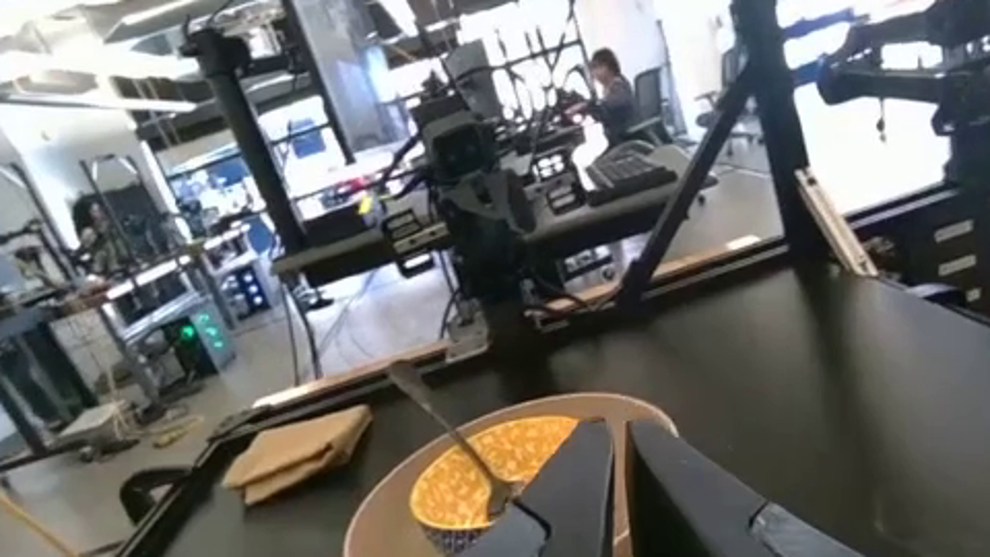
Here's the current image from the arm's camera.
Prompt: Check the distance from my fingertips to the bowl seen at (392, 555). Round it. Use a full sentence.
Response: The gap between the jaw tips and the bowl seen at (392, 555) is about 0.36 m.

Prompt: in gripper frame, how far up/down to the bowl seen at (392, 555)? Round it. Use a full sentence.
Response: The gripper's vertical error to the bowl seen at (392, 555), expressed in its own frame, is 0.22 m down.

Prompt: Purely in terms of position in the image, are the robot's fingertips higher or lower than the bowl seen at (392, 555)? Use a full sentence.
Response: In the image, the robot's fingertips appear higher than the bowl seen at (392, 555).

